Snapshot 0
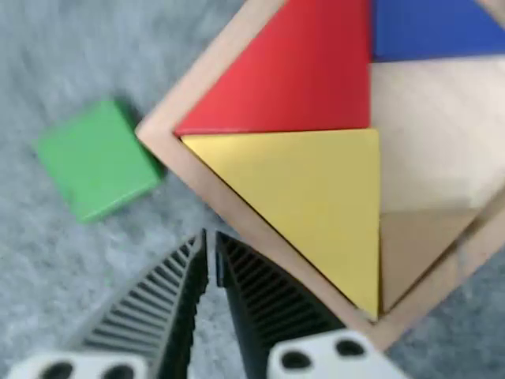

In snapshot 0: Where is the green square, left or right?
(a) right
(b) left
b
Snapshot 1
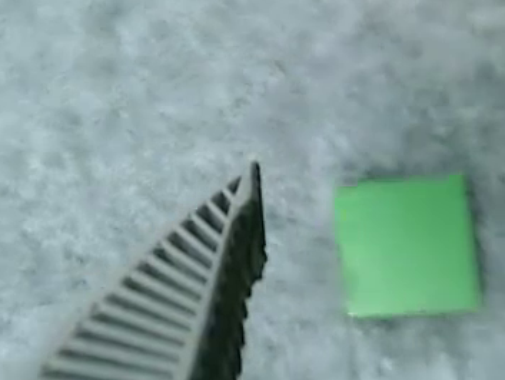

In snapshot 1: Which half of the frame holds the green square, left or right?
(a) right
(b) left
a
